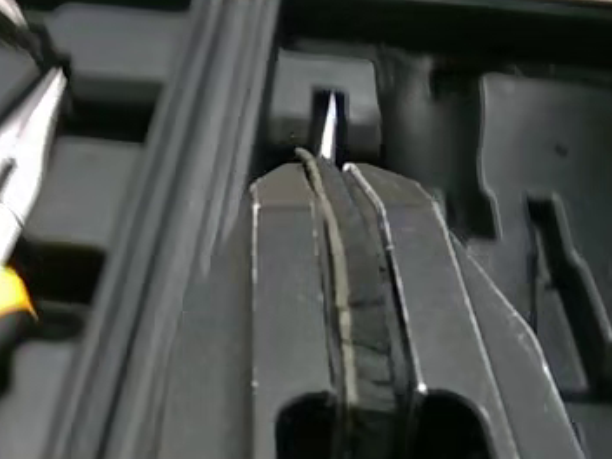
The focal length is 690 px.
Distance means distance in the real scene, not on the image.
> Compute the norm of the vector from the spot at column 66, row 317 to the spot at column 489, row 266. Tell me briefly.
About 3.5 inches, straight-line.
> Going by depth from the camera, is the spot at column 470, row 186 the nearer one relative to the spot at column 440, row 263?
No
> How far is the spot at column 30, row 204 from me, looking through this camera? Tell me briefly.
The spot at column 30, row 204 sits about 5.6 inches away.
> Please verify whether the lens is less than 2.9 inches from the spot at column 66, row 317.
No
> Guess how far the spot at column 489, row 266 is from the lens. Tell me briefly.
Maybe 5.7 inches.
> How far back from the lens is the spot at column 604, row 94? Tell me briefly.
The spot at column 604, row 94 sits about 7.4 inches away.
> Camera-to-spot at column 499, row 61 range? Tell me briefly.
Estimated at 8.6 inches.
